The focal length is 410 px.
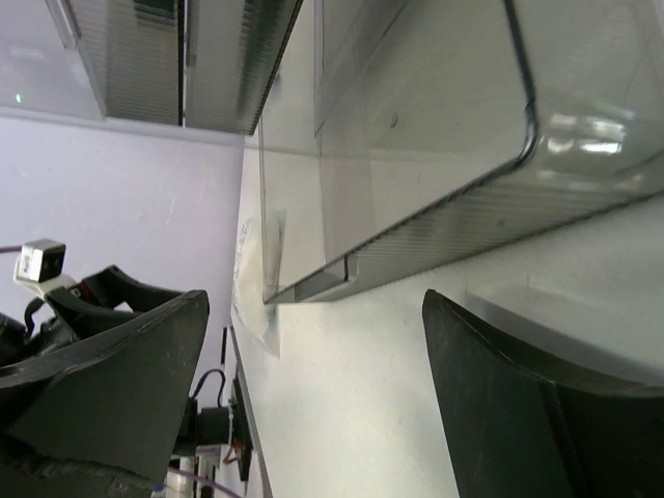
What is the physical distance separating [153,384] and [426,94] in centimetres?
16.4

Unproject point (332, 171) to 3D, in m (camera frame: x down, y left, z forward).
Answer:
(-0.063, 0.000, 0.309)

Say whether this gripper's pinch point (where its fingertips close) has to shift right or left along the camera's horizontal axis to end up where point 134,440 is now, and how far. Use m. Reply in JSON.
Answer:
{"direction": "left", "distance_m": 0.041}

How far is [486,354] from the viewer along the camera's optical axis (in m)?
0.092

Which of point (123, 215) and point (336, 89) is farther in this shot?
point (123, 215)

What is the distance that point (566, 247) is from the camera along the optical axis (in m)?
0.115

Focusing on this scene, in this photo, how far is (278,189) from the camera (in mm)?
494

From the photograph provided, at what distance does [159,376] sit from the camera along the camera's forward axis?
108mm

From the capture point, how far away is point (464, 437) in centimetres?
10.7

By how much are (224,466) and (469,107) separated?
81.3 centimetres

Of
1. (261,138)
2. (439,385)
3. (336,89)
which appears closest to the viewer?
(439,385)

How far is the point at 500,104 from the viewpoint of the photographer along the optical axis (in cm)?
14.3

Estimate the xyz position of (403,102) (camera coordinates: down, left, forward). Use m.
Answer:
(-0.079, -0.037, 0.210)

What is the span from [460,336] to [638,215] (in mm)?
52

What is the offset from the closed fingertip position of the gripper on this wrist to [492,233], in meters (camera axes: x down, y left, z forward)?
(-0.023, -0.054, -0.027)

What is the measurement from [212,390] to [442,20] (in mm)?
988

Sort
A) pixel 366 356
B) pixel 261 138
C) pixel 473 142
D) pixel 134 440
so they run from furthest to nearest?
1. pixel 261 138
2. pixel 366 356
3. pixel 473 142
4. pixel 134 440

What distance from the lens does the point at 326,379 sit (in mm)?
301

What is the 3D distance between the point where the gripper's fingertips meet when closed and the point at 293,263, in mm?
262

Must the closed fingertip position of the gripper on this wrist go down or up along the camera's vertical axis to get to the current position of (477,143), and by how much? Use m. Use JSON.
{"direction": "up", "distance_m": 0.059}

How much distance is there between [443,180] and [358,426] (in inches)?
6.09

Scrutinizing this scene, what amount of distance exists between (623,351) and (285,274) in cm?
35.8

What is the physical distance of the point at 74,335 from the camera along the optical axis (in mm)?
421

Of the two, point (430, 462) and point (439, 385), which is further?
point (430, 462)

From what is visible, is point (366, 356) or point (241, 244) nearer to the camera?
point (366, 356)

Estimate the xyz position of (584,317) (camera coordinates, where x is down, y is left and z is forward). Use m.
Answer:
(0.017, -0.068, 0.109)

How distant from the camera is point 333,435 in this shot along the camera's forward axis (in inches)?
10.97
